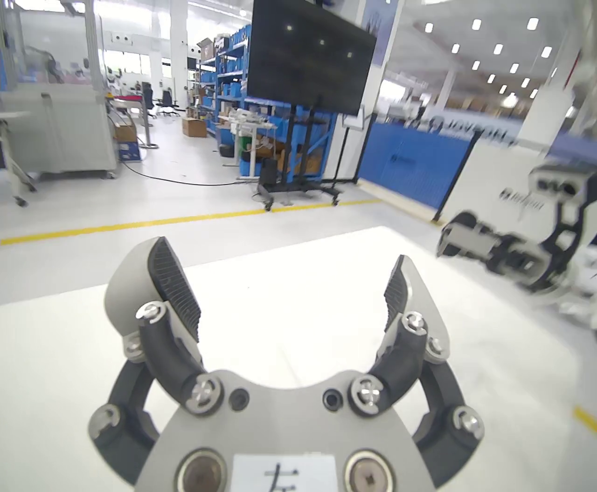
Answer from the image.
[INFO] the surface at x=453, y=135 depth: 2.48 m.
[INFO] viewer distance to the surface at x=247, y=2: 4.35 m.
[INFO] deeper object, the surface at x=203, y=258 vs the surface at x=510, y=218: The surface at x=510, y=218.
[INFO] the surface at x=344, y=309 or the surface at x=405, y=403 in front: The surface at x=405, y=403.
